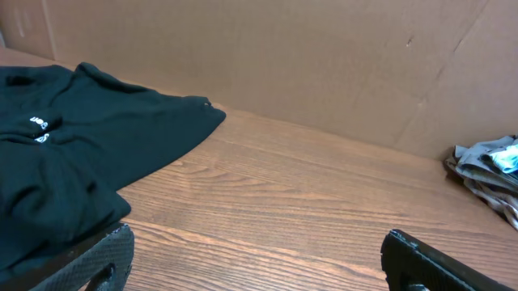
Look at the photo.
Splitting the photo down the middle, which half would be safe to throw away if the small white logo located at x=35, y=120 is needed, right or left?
right
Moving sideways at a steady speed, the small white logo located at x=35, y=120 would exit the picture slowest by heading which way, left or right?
right
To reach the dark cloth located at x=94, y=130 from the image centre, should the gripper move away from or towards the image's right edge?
away from
